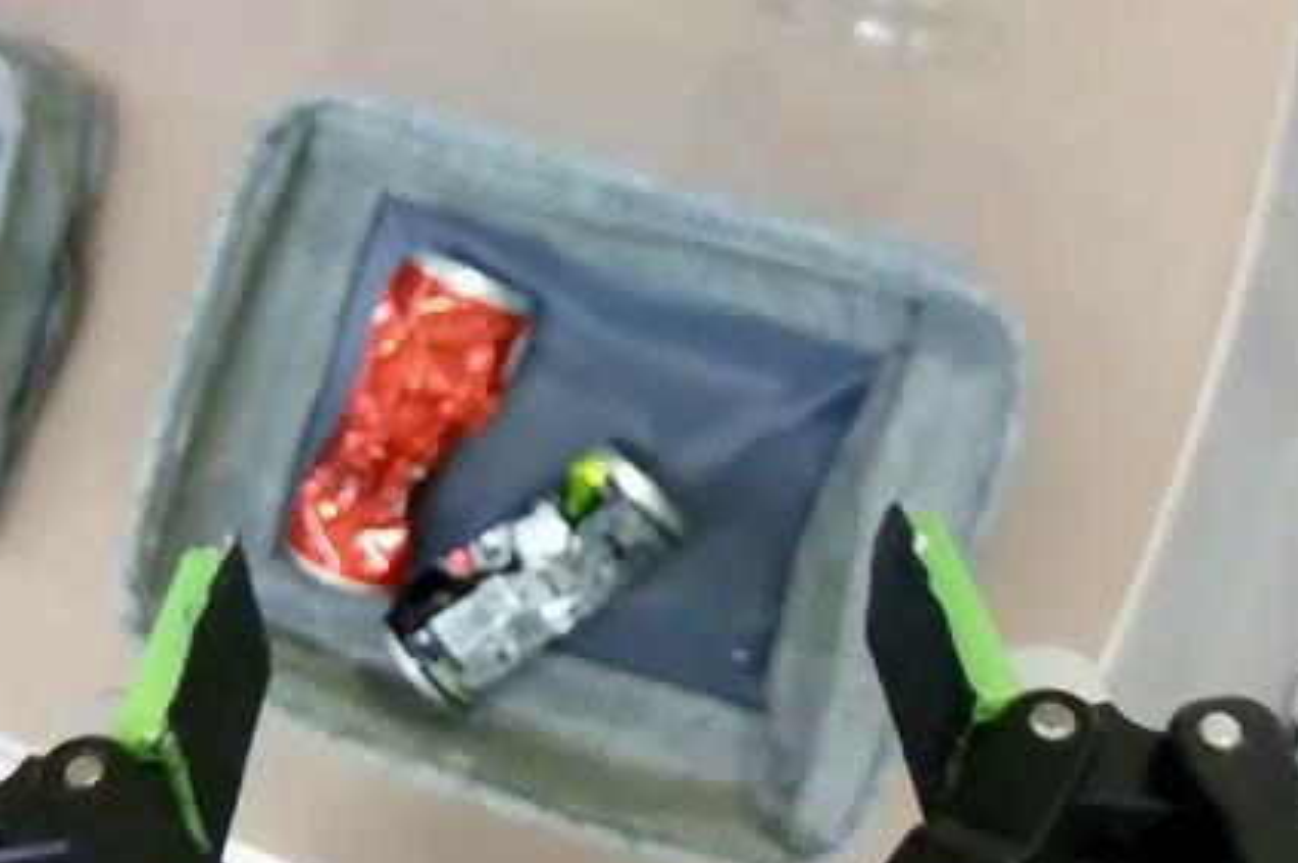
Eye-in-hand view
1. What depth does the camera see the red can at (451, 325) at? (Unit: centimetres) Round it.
40cm
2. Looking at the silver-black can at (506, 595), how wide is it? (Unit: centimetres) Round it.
5cm
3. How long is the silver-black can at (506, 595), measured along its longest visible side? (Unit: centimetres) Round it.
12cm
